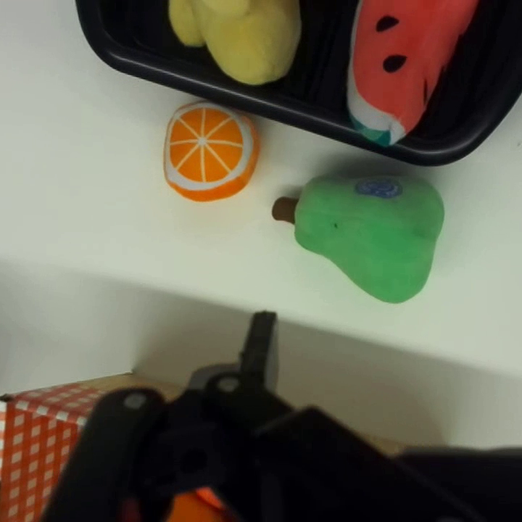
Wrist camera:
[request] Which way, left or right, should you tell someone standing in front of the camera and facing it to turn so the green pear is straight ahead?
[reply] left
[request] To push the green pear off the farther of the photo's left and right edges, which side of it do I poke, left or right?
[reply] right
